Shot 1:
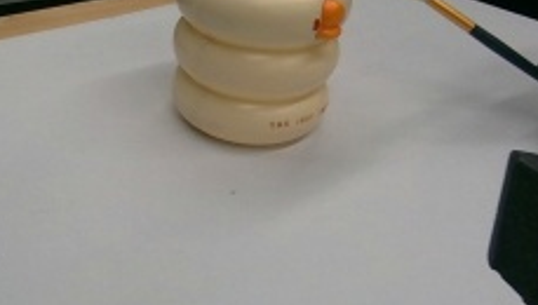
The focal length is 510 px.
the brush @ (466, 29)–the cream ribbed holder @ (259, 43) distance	16.3 cm.
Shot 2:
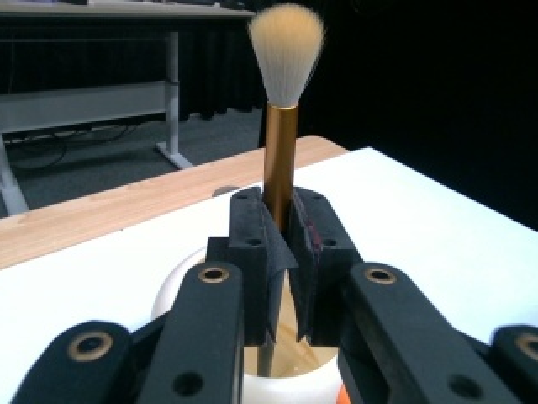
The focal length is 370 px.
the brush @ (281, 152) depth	9.7 cm.
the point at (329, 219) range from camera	9.2 cm.
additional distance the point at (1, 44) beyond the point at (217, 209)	83.3 cm.
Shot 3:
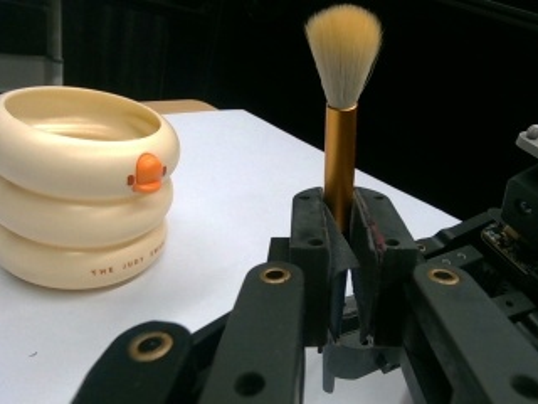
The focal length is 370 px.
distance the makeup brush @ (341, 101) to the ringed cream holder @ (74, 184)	15.3 cm.
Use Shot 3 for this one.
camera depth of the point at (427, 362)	6.8 cm.
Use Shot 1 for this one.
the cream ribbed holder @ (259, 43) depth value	27.4 cm.
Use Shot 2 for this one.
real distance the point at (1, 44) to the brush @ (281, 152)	157.3 cm.
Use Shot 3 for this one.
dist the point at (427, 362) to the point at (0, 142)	20.7 cm.
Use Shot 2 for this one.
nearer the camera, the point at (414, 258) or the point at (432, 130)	The point at (414, 258).
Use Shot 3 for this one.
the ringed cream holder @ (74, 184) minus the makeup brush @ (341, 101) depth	10.1 cm.
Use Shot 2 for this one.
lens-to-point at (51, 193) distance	145.6 cm.
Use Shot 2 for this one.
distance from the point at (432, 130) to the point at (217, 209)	90.4 cm.
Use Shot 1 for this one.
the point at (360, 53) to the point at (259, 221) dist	24.3 cm.
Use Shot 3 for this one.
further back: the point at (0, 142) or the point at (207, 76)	The point at (207, 76).
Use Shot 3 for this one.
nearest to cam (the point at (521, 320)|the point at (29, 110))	The point at (521, 320).
